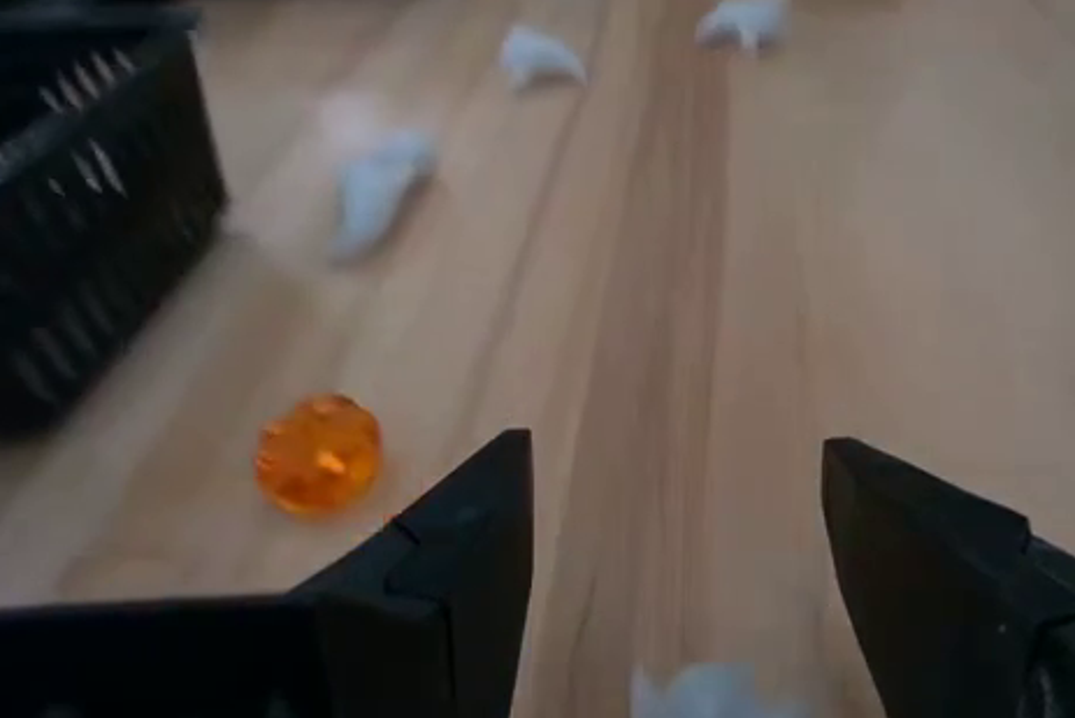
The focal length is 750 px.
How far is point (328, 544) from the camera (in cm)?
13.8
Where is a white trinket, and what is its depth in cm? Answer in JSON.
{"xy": [709, 709], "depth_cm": 11.1}
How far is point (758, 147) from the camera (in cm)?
22.1
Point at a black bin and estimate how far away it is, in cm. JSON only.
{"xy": [40, 221], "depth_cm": 14.6}
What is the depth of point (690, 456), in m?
0.145
